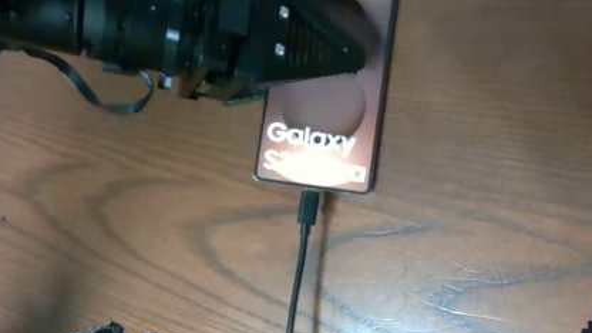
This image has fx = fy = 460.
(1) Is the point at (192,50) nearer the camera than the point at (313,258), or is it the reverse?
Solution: the point at (192,50)
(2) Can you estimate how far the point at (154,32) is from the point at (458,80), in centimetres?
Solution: 18.6 cm
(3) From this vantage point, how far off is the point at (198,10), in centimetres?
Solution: 24.2 cm
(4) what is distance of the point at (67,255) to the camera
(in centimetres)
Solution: 43.5 cm
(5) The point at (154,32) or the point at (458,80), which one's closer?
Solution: the point at (154,32)
